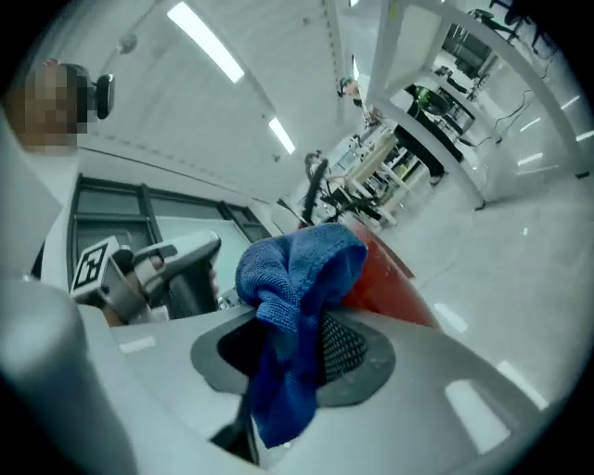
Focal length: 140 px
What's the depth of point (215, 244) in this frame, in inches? About 5.9 inches.
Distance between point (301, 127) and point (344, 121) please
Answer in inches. Around 80.6 inches, point to point.
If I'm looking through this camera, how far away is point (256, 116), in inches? Depth: 80.8 inches.
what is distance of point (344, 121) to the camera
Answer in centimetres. Somewhere near 376.0 centimetres.
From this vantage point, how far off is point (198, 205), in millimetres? Somewhere near 2332 millimetres.
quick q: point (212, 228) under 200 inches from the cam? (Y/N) Y
